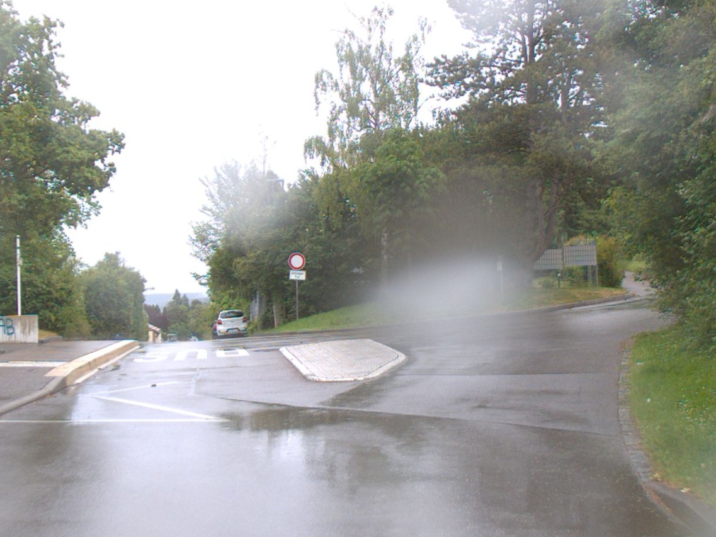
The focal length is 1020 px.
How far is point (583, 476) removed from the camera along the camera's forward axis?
7.48 meters

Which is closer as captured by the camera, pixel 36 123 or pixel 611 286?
pixel 36 123

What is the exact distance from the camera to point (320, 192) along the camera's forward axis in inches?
1452

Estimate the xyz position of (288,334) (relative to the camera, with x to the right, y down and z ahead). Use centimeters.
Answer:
(-251, 226, 3638)

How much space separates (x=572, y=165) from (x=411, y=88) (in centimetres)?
878

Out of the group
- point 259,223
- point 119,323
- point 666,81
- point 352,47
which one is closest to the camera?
point 666,81

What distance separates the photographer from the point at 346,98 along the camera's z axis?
128ft

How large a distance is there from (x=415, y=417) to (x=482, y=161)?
2746cm

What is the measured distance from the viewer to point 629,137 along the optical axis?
56.6ft

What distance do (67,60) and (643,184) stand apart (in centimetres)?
1933

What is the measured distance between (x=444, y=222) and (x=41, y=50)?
46.5 feet

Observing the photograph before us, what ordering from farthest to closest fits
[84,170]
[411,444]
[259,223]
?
[259,223] → [84,170] → [411,444]

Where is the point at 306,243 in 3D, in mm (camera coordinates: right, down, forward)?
(-1988, -906, 38993)

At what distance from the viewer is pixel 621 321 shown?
2342 cm

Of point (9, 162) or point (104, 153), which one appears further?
point (9, 162)

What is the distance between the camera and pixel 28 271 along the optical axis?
26.3 m

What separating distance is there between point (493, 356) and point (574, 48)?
1909cm

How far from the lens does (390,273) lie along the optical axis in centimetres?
3744

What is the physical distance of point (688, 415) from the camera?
9.29 metres

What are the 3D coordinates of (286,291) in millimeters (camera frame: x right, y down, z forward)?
(-2899, 865, 40831)

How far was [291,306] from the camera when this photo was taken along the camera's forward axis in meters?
41.2

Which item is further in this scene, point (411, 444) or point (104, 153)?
point (104, 153)

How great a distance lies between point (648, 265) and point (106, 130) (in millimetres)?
17610
